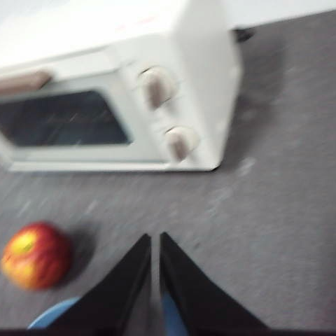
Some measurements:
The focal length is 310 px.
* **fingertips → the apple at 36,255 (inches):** 10.1
